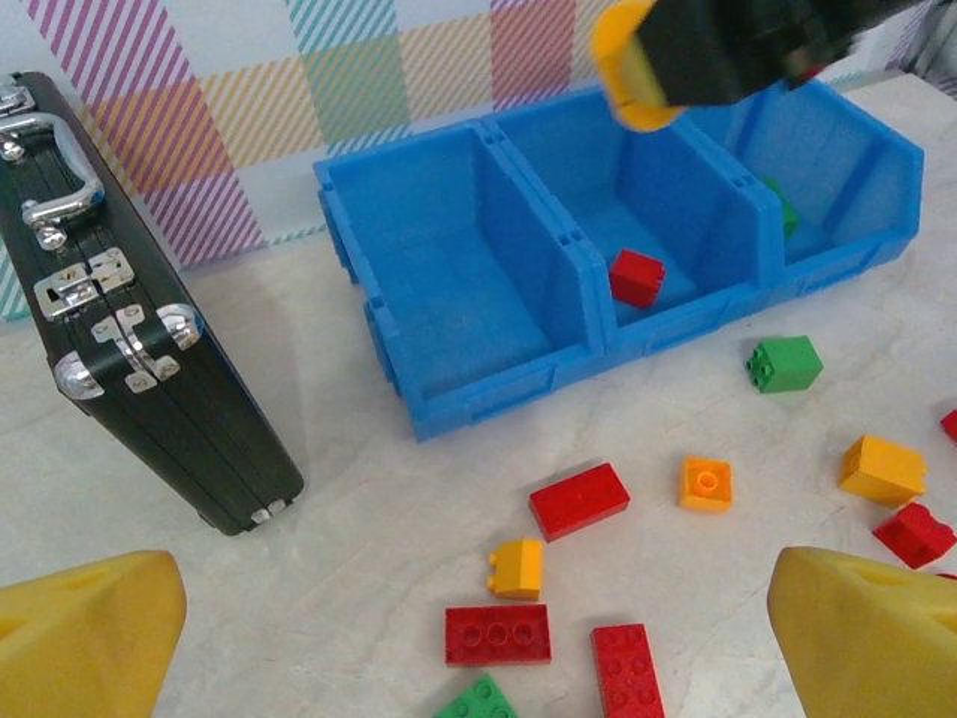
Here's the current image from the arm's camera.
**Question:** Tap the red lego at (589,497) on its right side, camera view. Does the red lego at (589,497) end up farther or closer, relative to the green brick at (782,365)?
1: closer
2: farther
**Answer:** 2

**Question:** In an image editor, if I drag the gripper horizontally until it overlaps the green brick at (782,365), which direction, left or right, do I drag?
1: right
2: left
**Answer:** 1

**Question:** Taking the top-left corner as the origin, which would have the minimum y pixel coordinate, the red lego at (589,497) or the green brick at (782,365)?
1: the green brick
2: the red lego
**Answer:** 1

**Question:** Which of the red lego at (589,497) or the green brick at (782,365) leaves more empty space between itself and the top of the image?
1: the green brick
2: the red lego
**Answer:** 2

